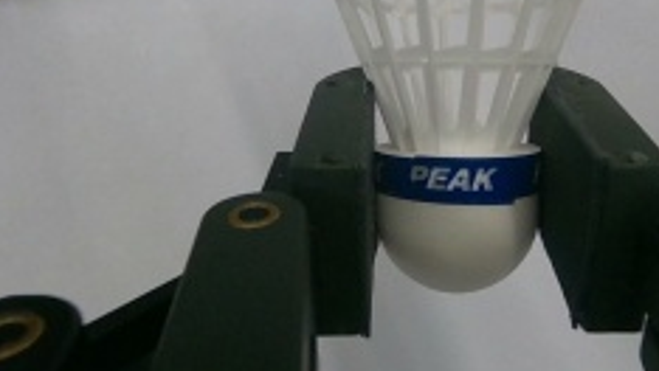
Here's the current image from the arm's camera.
How far back from the lens is pixel (606, 358), in cm? Reply in plain English. -> Pixel (606, 358) sits about 17.6 cm away.
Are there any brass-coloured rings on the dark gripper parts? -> Yes, there are brass-coloured rings on the dark parts at the left.
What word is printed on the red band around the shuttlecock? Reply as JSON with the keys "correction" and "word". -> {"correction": "The band is blue, not red.", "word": "PEAK"}
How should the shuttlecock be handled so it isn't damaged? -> Hold it gently by its rounded base and avoid squeezing the thin, open skirt.
What's the camera depth reading for the plastic shuttlecock located at (460, 18), in cm? Reply in plain English. -> Close to 8.1 cm.
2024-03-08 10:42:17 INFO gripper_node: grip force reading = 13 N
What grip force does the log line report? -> The log line reports a grip force of 13 N.
